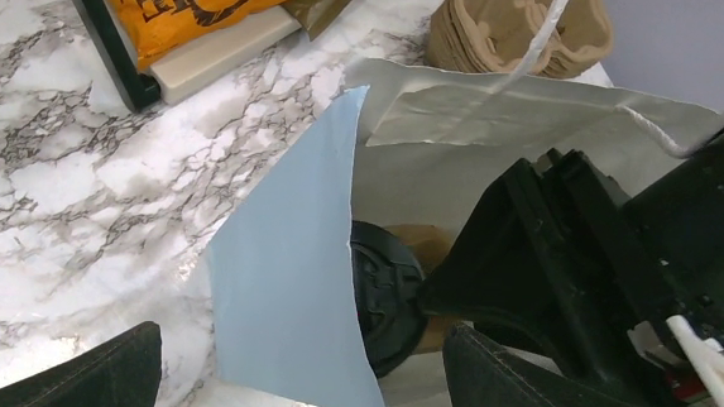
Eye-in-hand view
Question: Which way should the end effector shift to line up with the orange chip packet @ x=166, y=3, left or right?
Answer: left

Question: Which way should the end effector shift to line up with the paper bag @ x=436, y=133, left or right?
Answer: right

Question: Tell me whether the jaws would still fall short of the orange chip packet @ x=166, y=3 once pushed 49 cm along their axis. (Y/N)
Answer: N

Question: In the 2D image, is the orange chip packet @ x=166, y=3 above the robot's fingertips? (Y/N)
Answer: Y

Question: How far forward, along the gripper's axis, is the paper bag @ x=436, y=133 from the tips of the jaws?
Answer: 11.4 cm

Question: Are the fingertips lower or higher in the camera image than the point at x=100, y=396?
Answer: higher

